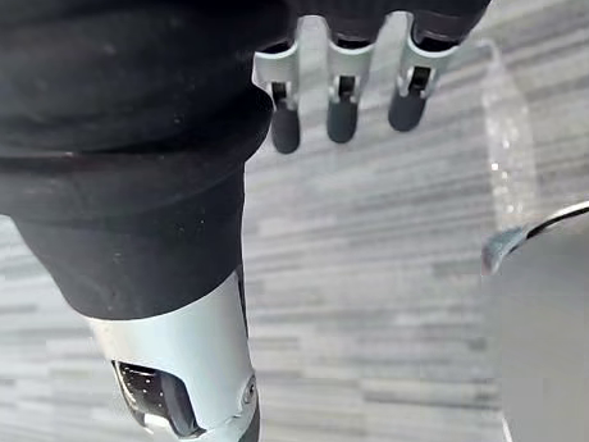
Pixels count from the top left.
Prompt: Depth estimate for the point at (551, 48), please.
Response: Roughly 48.8 centimeters

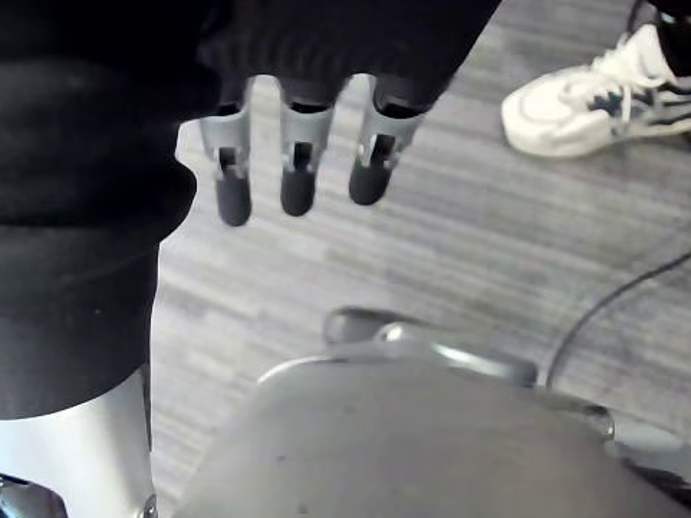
Prompt: Depth estimate for the point at (263, 251), please.
Response: Roughly 66.4 centimeters

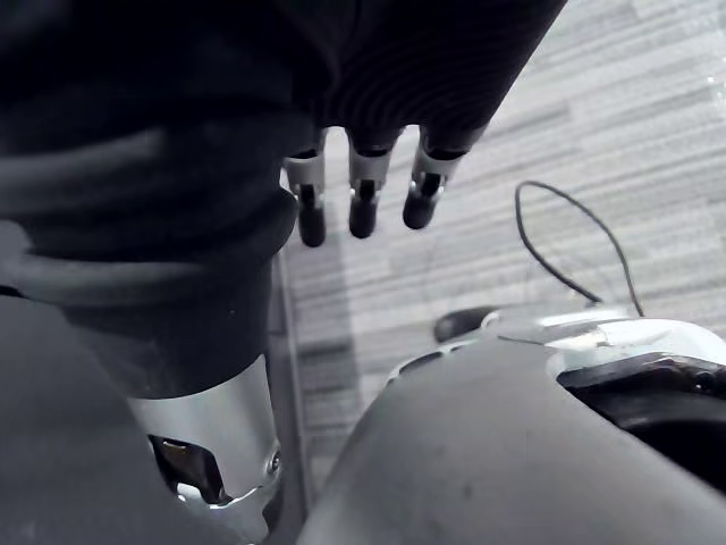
Prompt: Depth estimate for the point at (558, 128), please.
Response: Roughly 56.3 centimeters

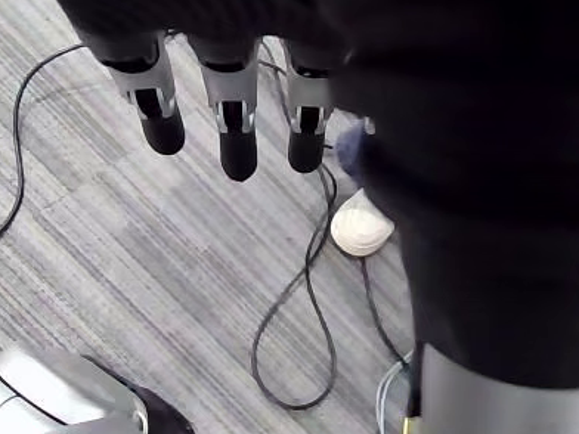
Prompt: Depth estimate for the point at (89, 318), please.
Response: Roughly 57.6 centimeters

